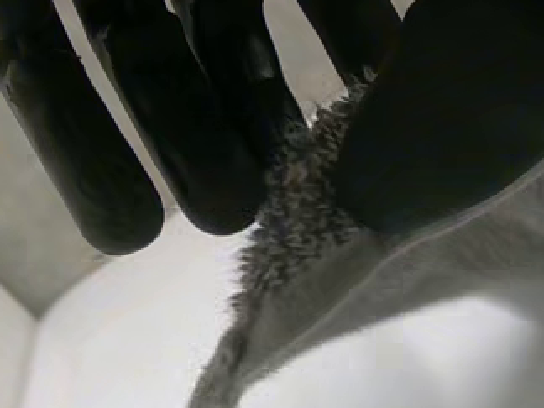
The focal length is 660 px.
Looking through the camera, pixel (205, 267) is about 24.5 in away.
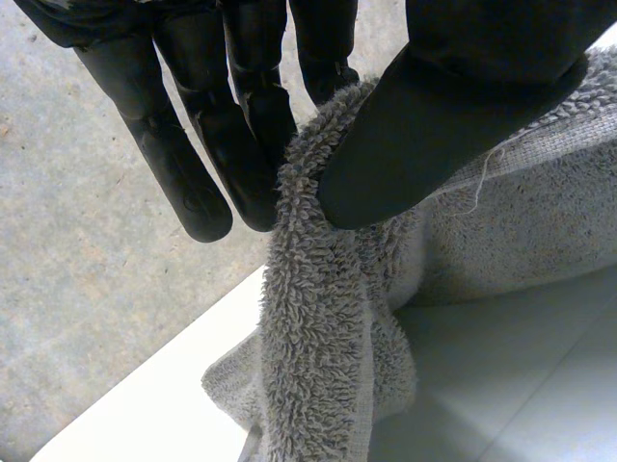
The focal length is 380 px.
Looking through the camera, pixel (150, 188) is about 24.6 in away.
